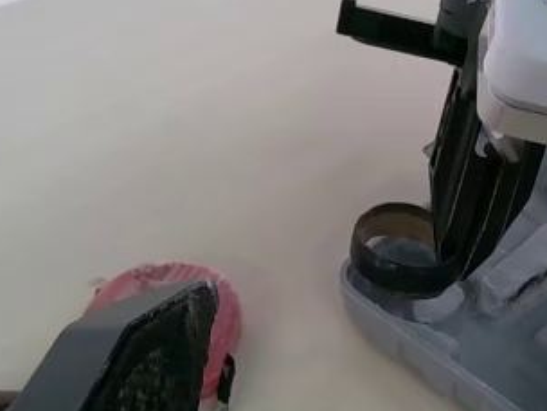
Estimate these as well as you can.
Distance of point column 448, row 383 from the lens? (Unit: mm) Close to 232 millimetres.
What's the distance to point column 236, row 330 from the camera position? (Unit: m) I'd estimate 0.263 metres.
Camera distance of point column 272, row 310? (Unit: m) The camera is 0.272 metres from point column 272, row 310.
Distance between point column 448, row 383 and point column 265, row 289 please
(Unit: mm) Somewhere around 83 millimetres.
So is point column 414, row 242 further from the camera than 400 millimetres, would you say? nope
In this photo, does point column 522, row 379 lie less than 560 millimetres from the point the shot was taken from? yep
